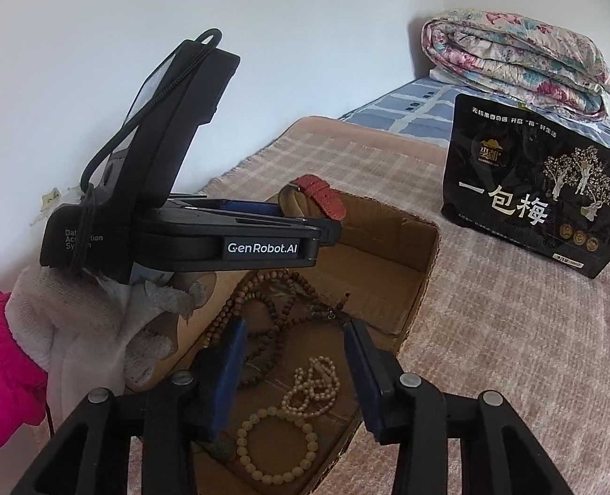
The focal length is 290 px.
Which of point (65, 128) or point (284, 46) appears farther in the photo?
point (284, 46)

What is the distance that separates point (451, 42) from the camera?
711mm

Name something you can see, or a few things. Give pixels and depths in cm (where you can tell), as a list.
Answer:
- watch (318, 199): 20.7 cm
- pale bead bracelet (278, 445)

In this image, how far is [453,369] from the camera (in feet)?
0.647

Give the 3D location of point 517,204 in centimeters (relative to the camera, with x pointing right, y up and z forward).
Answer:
(22.9, 4.6, 24.9)

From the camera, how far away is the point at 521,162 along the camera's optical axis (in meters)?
0.228

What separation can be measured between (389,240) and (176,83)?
8.98 inches

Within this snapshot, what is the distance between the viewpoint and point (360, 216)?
27.6 cm

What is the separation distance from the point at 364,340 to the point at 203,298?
0.314 feet

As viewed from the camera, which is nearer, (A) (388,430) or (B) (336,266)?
(A) (388,430)

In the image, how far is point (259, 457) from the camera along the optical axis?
0.165 meters

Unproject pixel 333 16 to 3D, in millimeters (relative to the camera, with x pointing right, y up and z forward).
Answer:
(72, 528, 505)

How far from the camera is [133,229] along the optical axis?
9.5 centimetres

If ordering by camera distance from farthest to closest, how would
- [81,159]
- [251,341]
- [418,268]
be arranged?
[81,159], [418,268], [251,341]

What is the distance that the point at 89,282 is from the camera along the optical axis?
0.089 m

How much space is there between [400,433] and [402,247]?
0.217m

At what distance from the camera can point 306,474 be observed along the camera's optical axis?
6.01 inches

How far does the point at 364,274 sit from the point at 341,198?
0.253 ft
